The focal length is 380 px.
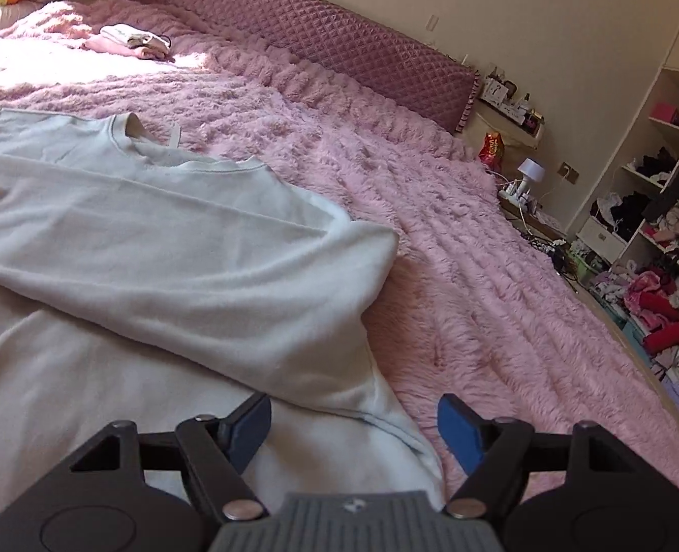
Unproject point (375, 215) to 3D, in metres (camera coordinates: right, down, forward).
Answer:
(0.042, -0.073, 0.452)

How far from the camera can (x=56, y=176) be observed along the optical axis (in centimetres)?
23.0

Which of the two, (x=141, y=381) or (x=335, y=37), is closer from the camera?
(x=141, y=381)

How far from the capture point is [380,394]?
0.19m

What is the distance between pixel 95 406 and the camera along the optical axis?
12.1 cm

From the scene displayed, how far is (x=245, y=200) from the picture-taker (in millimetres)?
326

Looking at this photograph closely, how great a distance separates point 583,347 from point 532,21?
225.6 centimetres

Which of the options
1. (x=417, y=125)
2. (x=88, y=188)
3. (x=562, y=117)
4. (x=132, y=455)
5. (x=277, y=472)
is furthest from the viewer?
(x=562, y=117)

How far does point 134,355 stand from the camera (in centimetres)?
15.0

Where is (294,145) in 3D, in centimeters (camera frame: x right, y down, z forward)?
(-7.8, -22.0, 61.6)

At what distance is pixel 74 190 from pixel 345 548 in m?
0.29

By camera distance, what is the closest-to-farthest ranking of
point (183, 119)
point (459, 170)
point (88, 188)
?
point (88, 188)
point (183, 119)
point (459, 170)

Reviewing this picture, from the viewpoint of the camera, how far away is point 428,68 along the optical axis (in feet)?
5.53

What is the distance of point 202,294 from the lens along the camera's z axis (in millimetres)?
187

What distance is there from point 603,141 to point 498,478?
281.0 cm

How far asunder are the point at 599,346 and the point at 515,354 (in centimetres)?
22.3

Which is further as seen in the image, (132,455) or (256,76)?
(256,76)

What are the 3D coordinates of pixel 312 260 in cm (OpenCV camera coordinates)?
(-1.9, -1.2, 27.7)

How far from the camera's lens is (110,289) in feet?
0.52

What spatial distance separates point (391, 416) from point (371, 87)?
1.81 meters

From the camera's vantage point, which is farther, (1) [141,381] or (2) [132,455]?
(1) [141,381]

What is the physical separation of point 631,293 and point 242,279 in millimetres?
2265

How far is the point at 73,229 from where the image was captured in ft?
0.63
